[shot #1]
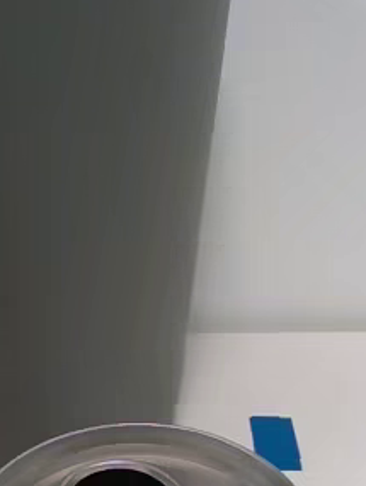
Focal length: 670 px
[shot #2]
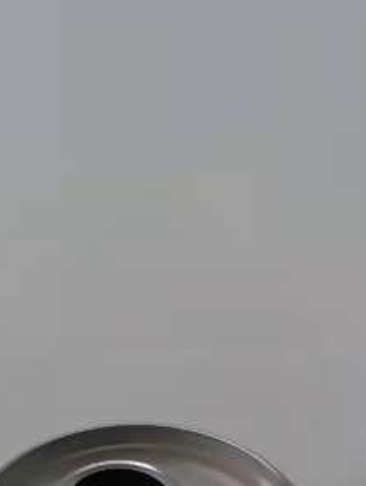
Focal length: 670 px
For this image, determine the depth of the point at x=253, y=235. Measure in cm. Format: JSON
{"result_cm": 35.0}
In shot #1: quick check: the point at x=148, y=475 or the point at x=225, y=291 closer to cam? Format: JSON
{"result": "point at x=148, y=475"}
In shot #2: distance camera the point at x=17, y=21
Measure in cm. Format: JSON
{"result_cm": 39.1}
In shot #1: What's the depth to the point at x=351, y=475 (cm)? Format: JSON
{"result_cm": 26.8}
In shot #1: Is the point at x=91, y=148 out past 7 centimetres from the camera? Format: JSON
{"result": true}
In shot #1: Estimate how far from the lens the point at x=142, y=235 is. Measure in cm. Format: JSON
{"result_cm": 19.8}
